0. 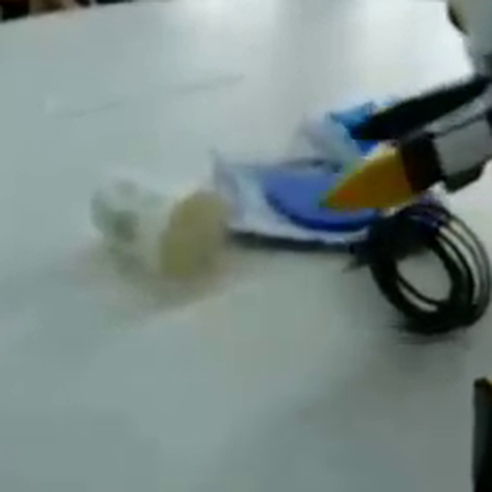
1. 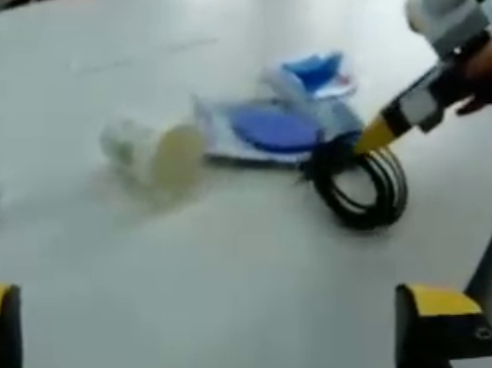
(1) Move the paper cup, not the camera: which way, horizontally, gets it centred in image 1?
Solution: Right
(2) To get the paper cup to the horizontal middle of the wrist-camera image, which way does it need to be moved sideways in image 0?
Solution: Right
